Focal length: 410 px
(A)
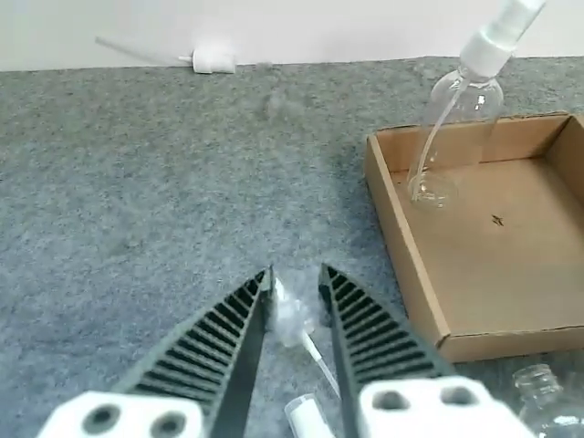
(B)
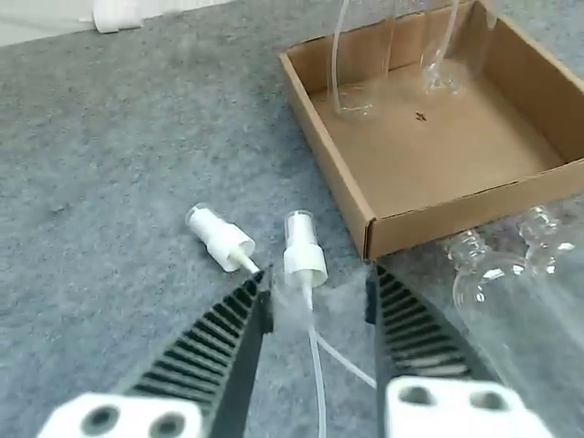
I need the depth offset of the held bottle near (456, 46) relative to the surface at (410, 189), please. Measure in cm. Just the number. 5.8
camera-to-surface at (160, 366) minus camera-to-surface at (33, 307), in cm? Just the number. -14.7
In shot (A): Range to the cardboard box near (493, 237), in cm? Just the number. 28.2
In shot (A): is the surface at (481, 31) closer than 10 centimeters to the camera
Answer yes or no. No.
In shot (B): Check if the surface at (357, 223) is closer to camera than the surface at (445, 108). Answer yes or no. Yes.
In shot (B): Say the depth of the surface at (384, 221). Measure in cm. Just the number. 20.4
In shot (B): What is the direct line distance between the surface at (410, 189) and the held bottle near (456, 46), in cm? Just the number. 13.8
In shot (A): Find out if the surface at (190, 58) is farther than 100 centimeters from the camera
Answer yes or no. No.
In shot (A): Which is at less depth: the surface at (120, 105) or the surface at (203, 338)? surface at (203, 338)
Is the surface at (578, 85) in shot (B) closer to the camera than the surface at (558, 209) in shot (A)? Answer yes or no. Yes.
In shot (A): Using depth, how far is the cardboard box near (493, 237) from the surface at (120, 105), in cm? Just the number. 33.3
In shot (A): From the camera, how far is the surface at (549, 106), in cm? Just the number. 37.1
